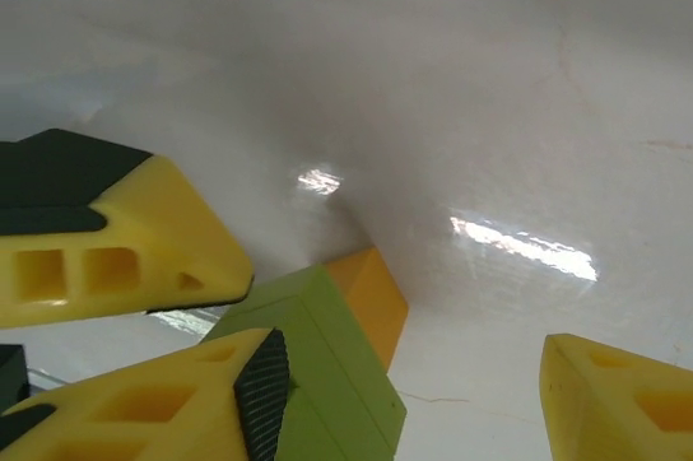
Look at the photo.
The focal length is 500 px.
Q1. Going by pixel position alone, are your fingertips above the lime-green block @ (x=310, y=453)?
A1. yes

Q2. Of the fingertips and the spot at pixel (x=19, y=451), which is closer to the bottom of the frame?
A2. the spot at pixel (x=19, y=451)

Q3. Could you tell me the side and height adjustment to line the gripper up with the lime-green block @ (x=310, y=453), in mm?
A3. left by 23, then down by 34

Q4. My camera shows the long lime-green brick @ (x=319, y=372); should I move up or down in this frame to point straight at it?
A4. down

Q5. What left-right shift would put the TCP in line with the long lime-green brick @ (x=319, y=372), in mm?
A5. left by 23

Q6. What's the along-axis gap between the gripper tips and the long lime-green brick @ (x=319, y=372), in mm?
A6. 19

